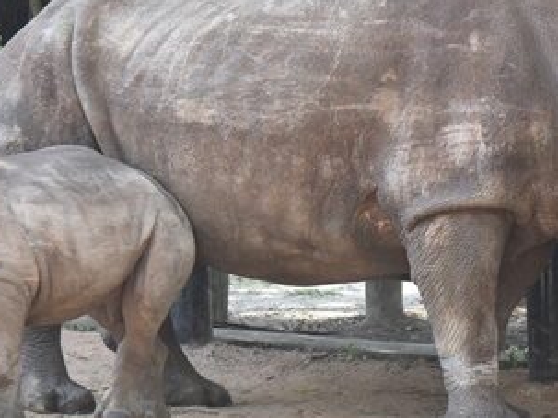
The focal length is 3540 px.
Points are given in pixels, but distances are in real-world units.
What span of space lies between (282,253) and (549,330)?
1478 mm

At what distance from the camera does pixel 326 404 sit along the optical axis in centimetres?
1206

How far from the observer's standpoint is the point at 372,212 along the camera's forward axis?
1079 cm

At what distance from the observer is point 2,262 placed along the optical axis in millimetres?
10147

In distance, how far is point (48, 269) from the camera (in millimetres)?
10354

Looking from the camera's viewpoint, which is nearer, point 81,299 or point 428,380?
point 81,299

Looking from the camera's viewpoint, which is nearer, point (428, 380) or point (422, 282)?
point (422, 282)

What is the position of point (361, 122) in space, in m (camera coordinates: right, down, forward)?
(0.25, -0.26, 10.63)

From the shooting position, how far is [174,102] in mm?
11150

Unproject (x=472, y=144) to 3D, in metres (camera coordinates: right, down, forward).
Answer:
(0.56, -0.19, 10.27)

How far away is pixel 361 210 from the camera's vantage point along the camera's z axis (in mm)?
10811

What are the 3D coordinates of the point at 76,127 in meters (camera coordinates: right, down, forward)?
(-0.67, -0.27, 11.65)

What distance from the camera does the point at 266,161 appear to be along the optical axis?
1089 cm

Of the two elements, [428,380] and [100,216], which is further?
[428,380]

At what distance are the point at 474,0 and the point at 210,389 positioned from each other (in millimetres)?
1894

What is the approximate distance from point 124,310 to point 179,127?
66cm

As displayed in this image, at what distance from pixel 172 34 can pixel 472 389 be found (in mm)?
1690

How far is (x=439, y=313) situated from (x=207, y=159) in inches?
40.5

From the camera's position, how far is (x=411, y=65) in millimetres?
10518

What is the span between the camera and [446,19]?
1051cm

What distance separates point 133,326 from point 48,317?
0.92 ft
